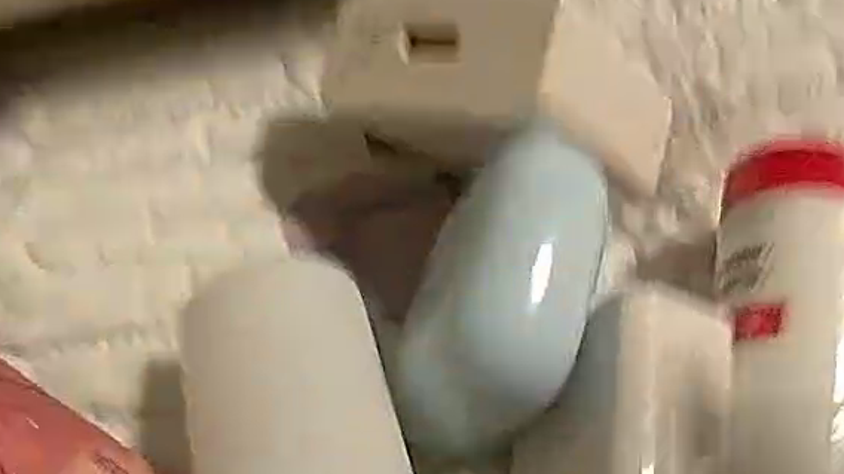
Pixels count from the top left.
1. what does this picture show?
a blurry close-up of a handful of small, mostly pale objects lying on a textured off-white surface.
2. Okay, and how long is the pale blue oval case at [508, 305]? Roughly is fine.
about 6 cm
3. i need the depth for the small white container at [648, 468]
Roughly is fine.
about 12 cm
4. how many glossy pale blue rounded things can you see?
just one
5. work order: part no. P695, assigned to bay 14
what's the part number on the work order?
P695
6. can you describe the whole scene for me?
several small items are bunched together on a bumpy, cream-coloured surface, and the image is a bit blurry. there's a shiny light blue oval object in the middle, with pale blocky and rounded items around it. a white tube with red markings is on the right, and something reddish pokes in at the lower left.
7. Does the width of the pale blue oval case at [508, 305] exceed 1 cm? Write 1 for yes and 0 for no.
1
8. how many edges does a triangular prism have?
a triangular prism has nine edges.
